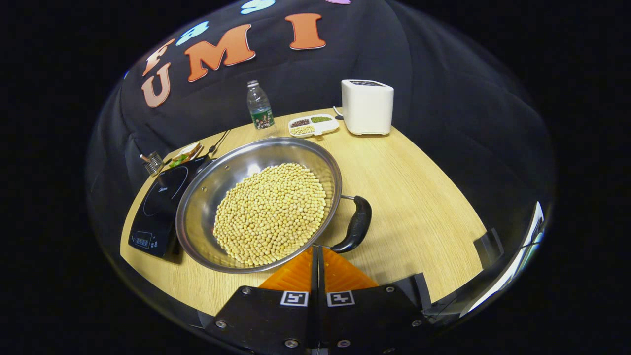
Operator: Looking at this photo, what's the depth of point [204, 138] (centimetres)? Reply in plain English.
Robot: Point [204, 138] is at a depth of 65.6 cm.
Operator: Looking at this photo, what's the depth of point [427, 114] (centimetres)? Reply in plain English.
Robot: Point [427, 114] is at a depth of 59.9 cm.
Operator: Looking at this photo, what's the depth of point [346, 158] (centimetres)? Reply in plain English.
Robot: Point [346, 158] is at a depth of 35.7 cm.
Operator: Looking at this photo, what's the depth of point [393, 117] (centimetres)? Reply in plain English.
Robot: Point [393, 117] is at a depth of 75.4 cm.
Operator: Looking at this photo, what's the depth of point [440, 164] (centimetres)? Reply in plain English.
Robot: Point [440, 164] is at a depth of 64.4 cm.
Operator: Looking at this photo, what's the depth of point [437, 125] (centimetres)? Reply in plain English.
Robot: Point [437, 125] is at a depth of 57.2 cm.
